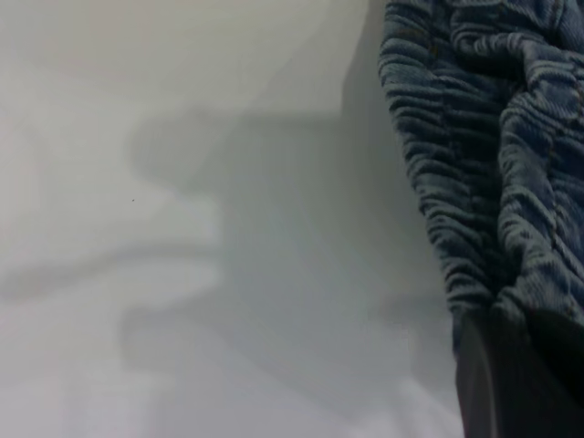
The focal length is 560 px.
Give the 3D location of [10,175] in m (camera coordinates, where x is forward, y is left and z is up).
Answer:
(0.192, 0.098, 0.017)

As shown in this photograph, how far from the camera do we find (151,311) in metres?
0.200

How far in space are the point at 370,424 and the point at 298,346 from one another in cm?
3.9

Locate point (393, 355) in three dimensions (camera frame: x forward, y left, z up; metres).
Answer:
(0.209, -0.036, -0.049)

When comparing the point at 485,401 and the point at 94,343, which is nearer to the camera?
the point at 485,401

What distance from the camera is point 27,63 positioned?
0.199 metres

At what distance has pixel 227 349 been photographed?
20.2cm

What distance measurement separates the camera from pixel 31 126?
7.80 inches

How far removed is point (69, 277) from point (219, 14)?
11.0 centimetres

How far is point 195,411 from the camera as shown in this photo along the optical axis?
0.199 m

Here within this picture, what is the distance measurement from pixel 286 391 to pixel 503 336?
10.9 cm

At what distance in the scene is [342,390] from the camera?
0.207m

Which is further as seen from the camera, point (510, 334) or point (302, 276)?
point (302, 276)

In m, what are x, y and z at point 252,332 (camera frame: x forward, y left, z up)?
(0.204, 0.017, -0.039)

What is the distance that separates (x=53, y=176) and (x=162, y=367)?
77 mm

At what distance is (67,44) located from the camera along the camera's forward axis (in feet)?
0.661

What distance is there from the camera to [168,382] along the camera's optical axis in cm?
19.9

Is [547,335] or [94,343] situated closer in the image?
[547,335]

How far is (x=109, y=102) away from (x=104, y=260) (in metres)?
0.057

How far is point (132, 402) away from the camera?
19.7cm
